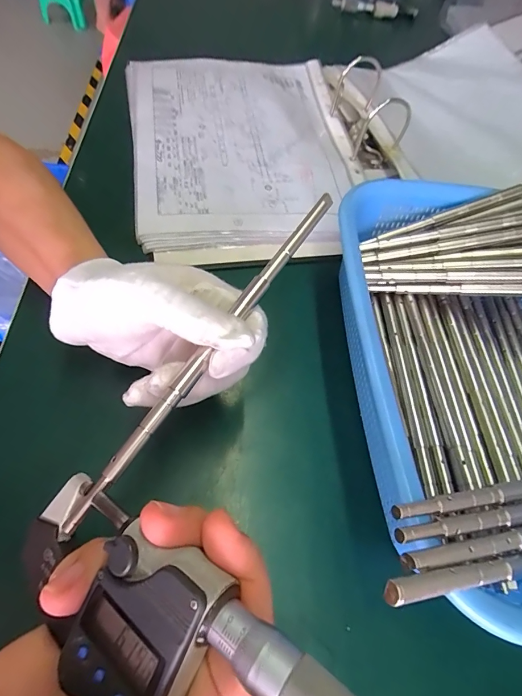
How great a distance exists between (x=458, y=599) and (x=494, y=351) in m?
0.208

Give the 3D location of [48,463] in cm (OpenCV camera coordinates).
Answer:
(-14.4, 7.9, 25.4)

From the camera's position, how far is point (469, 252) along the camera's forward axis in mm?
285

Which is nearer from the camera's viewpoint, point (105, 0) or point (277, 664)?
point (277, 664)

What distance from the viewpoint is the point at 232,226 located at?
0.330m

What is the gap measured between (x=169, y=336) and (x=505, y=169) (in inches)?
17.42

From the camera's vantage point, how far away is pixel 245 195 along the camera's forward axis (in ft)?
1.166

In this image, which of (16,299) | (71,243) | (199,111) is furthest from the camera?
(16,299)

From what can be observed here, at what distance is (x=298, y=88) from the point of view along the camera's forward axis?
0.461 m

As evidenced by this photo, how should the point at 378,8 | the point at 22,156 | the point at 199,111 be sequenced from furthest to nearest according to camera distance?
the point at 378,8 > the point at 199,111 > the point at 22,156

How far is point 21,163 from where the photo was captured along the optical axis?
10.54 inches

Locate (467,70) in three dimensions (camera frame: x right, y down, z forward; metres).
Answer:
(0.265, -0.356, 0.478)

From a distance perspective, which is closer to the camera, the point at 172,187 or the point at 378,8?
the point at 172,187

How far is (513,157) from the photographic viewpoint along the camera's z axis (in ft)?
1.374

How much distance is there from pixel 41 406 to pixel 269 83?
440 mm

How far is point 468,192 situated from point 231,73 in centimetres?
32.3

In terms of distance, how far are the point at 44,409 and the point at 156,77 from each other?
386mm

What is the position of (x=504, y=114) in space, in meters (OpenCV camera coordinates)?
(0.273, -0.262, 0.419)

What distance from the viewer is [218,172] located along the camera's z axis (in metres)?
0.366

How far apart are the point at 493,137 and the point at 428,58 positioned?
0.181 m

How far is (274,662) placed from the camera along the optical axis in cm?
10.6

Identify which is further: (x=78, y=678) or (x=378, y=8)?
(x=378, y=8)

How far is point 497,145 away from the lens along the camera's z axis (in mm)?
421
